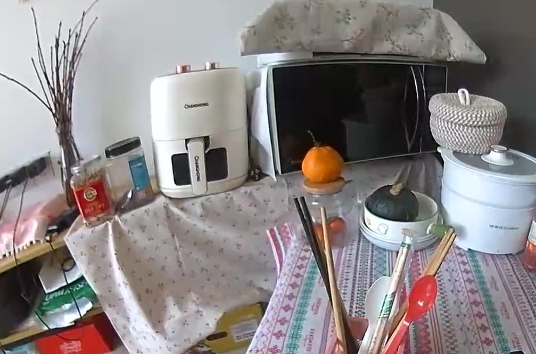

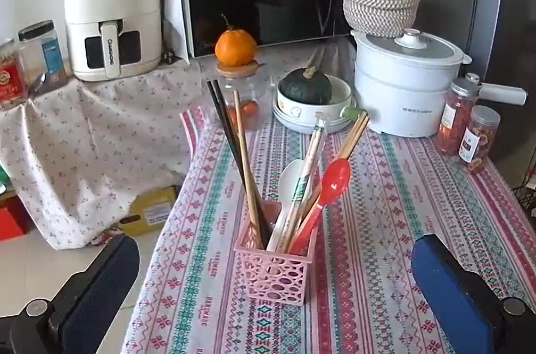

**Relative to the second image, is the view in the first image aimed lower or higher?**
higher

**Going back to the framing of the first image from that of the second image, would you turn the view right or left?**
left

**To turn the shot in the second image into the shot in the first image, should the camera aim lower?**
no

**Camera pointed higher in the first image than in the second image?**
yes

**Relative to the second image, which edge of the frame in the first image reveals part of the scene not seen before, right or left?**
left

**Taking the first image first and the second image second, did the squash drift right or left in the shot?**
left

